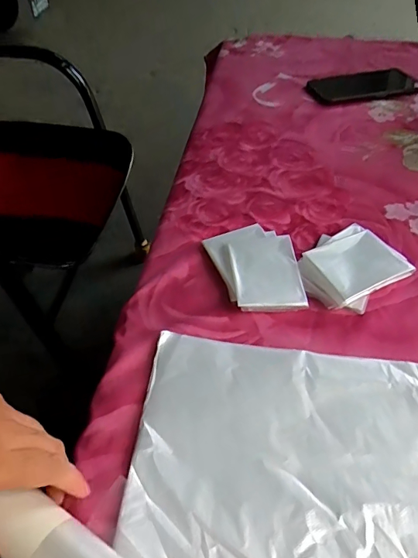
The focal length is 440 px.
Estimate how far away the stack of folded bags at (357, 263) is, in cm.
41.9
